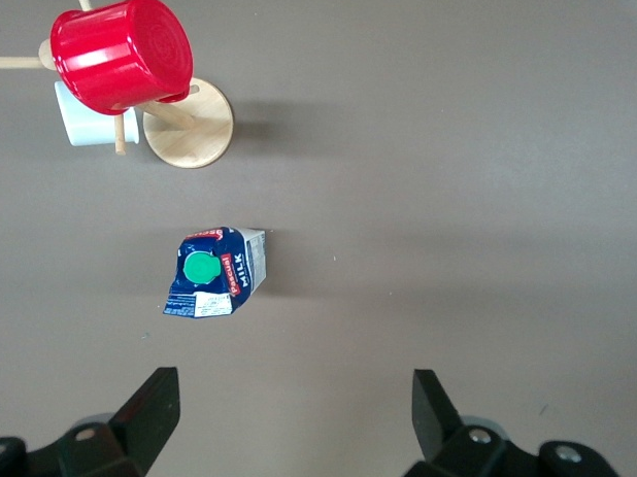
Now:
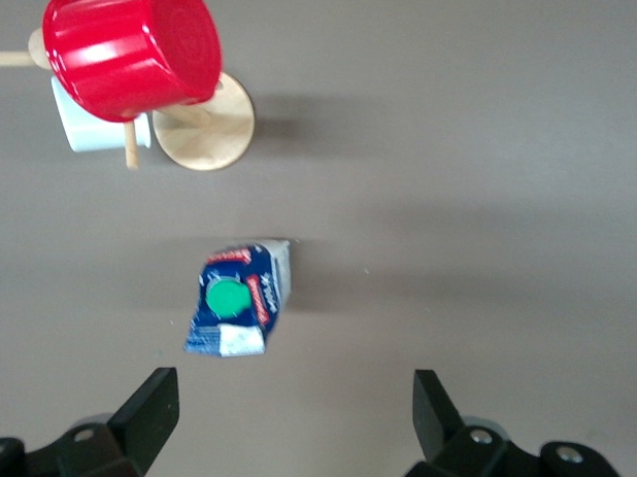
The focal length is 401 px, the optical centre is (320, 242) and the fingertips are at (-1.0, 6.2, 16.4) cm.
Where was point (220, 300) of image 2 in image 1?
[194, 268]
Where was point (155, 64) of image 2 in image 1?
[136, 66]
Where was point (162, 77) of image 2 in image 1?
[142, 77]
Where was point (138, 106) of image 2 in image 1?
[125, 101]
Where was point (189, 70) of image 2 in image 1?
[164, 71]
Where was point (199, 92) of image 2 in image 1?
[174, 89]
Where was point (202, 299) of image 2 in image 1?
[179, 269]
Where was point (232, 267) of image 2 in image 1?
[206, 242]
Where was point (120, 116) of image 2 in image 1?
[110, 109]
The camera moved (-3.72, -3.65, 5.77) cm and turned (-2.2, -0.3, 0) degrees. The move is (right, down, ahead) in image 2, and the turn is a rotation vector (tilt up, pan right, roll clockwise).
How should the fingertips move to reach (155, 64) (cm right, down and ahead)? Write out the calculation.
Same point in image 1: (136, 66)
Lens distortion: small
With the camera's turn undone = (136, 66) rotated by (2.2, 0.3, 0) degrees = (135, 48)
Parallax in x = 135 − 155 = -20 px
Pixels from centre = 135 − 320 = -185 px
Depth = (focal length × move right − pixels from centre × move ahead) / parallax = (401 × (-3.72) − (-185) × 5.77) / (-20) = (-1491.72 − (-1067.45)) / (-20) = -424.27 / (-20) = 21.2 cm
Right of the camera ≈ -8.9 cm
Down from the camera ≈ -9.5 cm
From the fingertips = (right, down, depth) − fingertips = (-8.9, -9.5, 21.2) − (-1.0, 6.2, 16.4) = (-7.9, -15.7, 4.8) cm
Is that point where the fingertips would close? no
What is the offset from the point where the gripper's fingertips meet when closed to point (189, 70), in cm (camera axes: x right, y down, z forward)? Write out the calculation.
Same point in image 1: (164, 71)
Lens distortion: small
With the camera's turn undone = (164, 71) rotated by (2.2, 0.3, 0) degrees = (164, 53)
Parallax in x = 164 − 189 = -25 px
Pixels from centre = 164 − 320 = -156 px
Depth = (focal length × move right − pixels from centre × move ahead) / parallax = (401 × (-3.72) − (-156) × 5.77) / (-25) = (-1491.72 − (-900.12)) / (-25) = -591.6 / (-25) = 23.7 cm
Right of the camera = (x − centre x) × depth / focal length = (189 − 320) × 23.7 / 401 = -7.7 cm
Down from the camera = (y − centre y) × depth / focal length = (70 − 242) × 23.7 / 401 = -10.2 cm
From the fingertips = (right, down, depth) − fingertips = (-7.7, -10.2, 23.7) − (-1.0, 6.2, 16.4) = (-6.7, -16.4, 7.3) cm
Is that point where the fingertips would close? no
